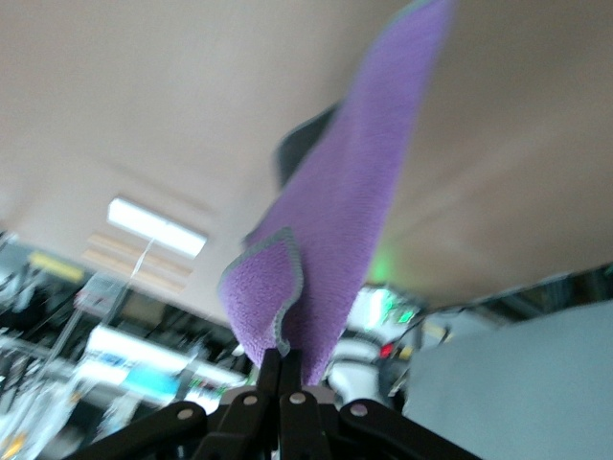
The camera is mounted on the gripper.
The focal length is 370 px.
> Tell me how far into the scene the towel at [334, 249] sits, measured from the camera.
6.4 in
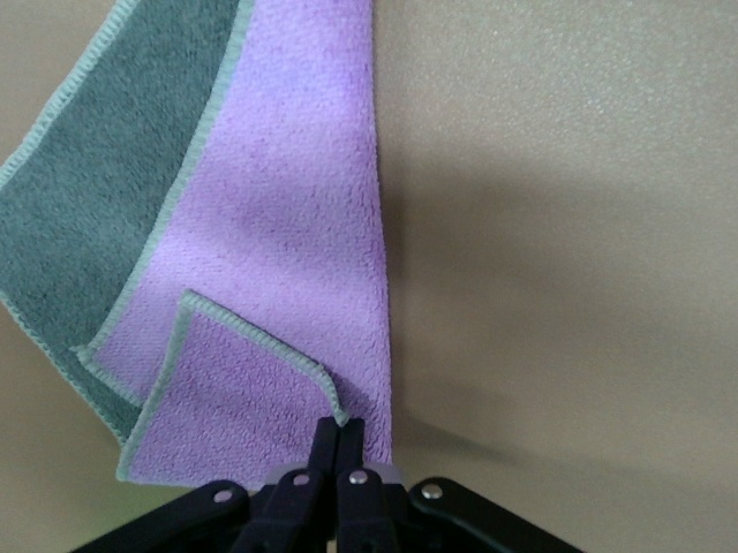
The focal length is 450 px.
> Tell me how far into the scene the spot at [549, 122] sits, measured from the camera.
5.1 in
